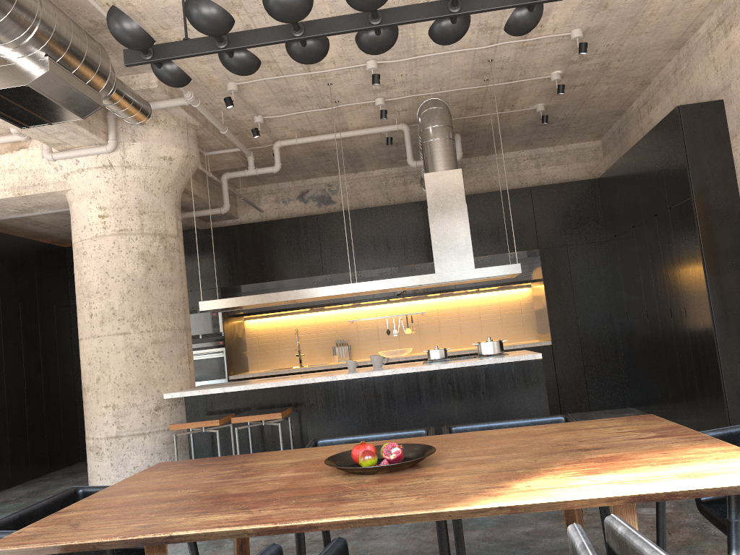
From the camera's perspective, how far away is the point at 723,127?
225 inches

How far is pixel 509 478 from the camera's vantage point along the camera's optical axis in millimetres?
2073

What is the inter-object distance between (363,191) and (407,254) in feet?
5.48

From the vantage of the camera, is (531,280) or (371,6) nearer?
(371,6)

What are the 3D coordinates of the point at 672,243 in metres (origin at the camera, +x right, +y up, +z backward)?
(2.95, 0.34, -6.26)

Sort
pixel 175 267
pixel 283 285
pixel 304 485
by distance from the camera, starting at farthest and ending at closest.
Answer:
pixel 283 285 → pixel 175 267 → pixel 304 485

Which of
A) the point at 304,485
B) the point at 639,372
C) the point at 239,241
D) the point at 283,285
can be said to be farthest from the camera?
the point at 283,285

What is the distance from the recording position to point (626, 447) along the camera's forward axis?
91.9 inches

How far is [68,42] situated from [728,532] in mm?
4355

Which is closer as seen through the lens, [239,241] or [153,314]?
[153,314]

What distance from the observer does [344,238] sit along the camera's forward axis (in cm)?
876

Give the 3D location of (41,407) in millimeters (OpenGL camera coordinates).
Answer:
(-4177, -1650, -8150)

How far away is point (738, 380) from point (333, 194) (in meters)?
6.12

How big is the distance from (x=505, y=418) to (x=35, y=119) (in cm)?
444

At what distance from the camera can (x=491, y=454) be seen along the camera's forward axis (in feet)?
8.16

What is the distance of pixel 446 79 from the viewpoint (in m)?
6.57

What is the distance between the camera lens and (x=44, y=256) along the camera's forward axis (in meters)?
8.60

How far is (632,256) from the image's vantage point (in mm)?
7486

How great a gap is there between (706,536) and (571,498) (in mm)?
2222

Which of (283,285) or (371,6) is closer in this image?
(371,6)

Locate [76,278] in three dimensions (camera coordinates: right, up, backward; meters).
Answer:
(-2.88, -0.01, -6.30)

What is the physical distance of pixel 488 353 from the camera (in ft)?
20.0

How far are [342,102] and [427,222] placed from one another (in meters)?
2.35
